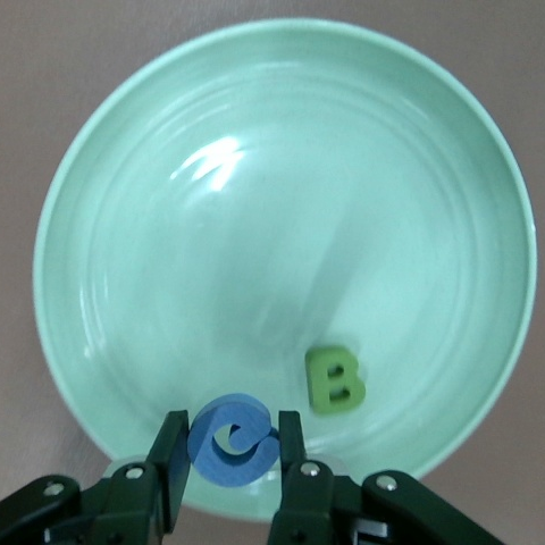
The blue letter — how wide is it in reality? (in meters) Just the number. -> 0.029
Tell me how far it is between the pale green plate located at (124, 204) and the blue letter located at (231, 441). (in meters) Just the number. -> 0.100
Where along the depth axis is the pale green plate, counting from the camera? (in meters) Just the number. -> 0.176
